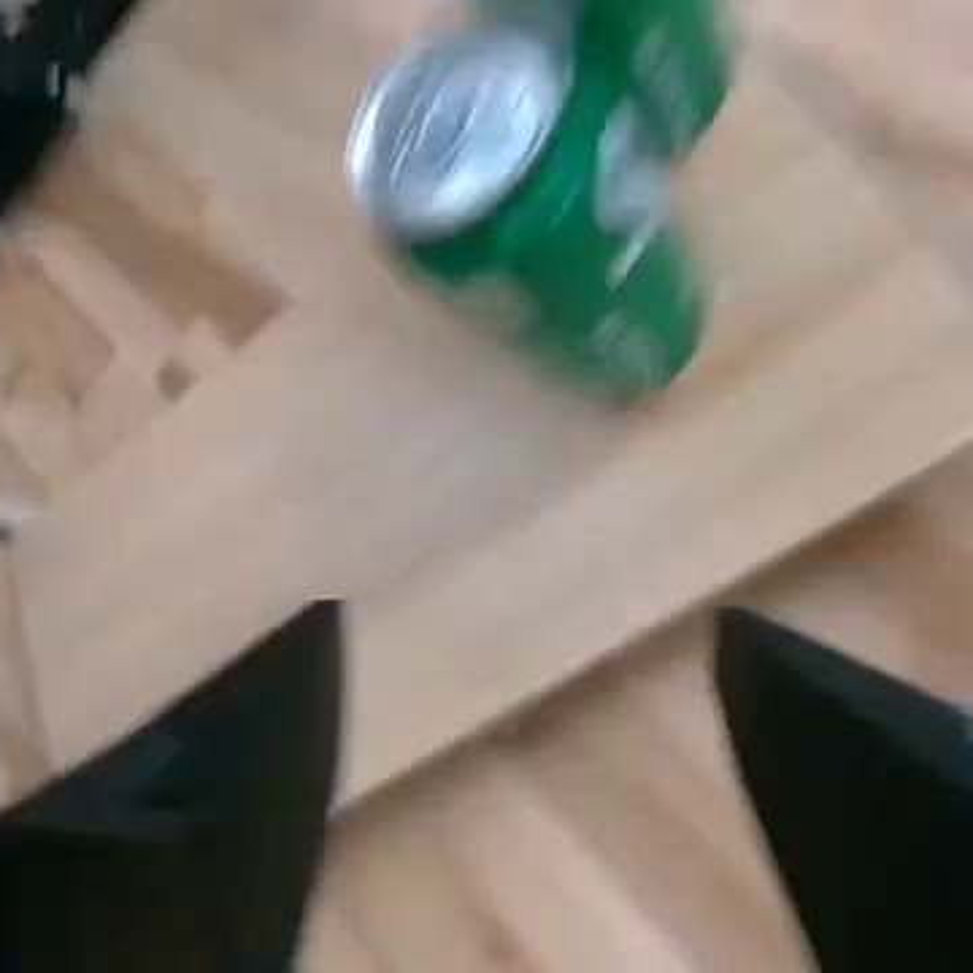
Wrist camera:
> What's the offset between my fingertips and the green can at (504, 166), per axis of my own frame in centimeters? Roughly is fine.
left 0, up 5, forward 10
